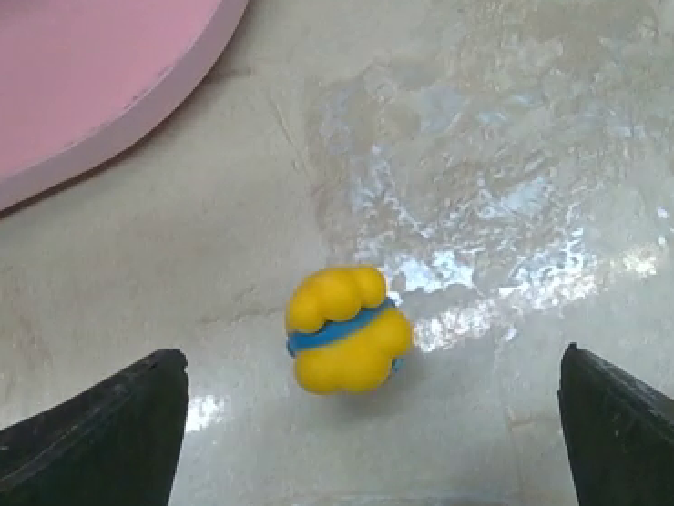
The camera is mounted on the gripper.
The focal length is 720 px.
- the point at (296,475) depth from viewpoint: 20.2 cm
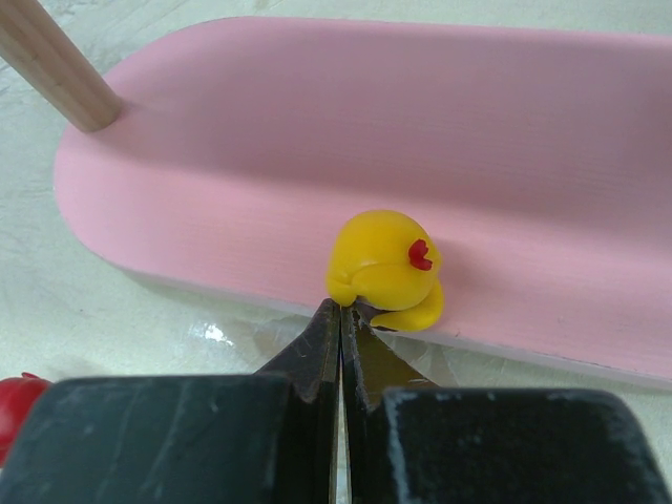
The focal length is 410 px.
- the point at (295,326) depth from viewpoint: 20.1 cm
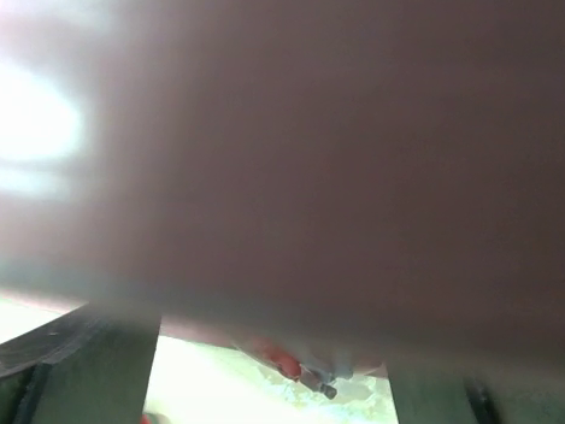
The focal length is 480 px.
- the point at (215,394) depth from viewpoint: 34.4 cm
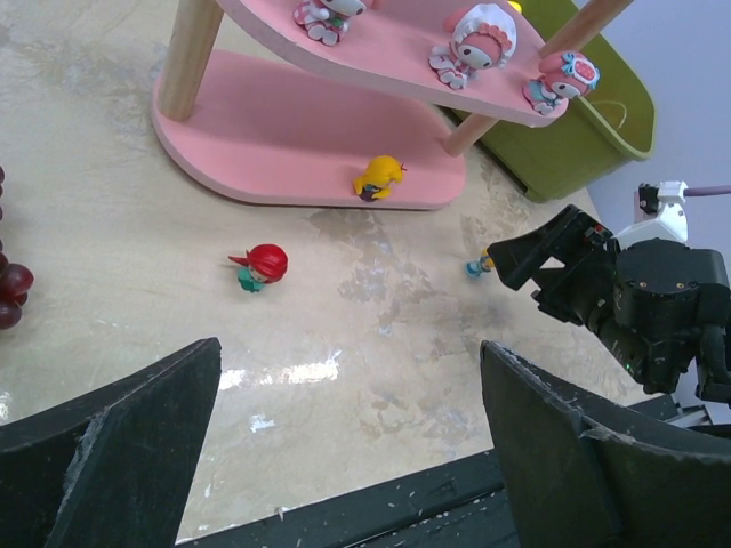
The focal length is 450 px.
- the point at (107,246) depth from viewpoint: 35.3 cm
